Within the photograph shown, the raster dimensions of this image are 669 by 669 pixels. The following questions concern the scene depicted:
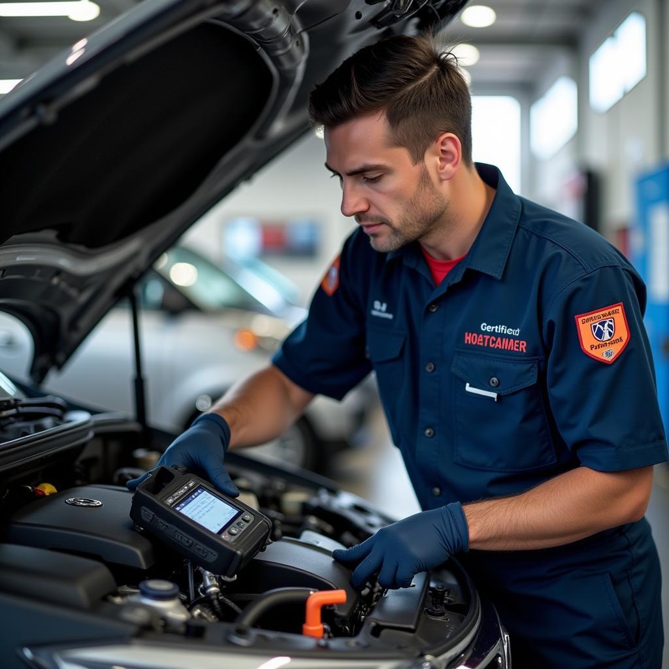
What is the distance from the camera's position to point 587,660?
126 cm

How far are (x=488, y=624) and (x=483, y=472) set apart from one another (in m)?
0.28

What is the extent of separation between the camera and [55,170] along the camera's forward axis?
1.22 metres

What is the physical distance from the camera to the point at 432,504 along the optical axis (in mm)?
1422

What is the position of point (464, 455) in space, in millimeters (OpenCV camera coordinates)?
(236, 218, 1351)

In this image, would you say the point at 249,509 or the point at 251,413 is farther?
the point at 251,413

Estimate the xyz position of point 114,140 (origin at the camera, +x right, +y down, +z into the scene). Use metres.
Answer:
(-0.38, -0.33, 1.29)

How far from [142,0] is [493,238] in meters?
0.74

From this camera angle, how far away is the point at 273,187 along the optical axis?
11016mm

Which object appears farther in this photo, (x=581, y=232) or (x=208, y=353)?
(x=208, y=353)

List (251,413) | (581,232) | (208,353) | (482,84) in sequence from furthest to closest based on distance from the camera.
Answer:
(482,84), (208,353), (251,413), (581,232)

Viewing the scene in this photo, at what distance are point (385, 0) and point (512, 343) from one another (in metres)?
0.62

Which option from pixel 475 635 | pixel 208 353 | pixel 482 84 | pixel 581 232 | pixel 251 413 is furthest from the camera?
pixel 482 84

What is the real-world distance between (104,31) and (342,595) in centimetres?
74

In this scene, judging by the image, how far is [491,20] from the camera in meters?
8.05

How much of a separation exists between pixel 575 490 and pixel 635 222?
469 centimetres

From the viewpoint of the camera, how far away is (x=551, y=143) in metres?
10.2

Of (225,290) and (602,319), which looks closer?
(602,319)

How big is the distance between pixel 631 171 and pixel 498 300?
6295mm

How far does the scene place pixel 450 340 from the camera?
138cm

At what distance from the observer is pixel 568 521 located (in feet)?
3.85

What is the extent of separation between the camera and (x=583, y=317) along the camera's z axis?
122cm

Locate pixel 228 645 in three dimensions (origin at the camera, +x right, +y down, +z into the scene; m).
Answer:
(-0.12, 0.35, 0.84)
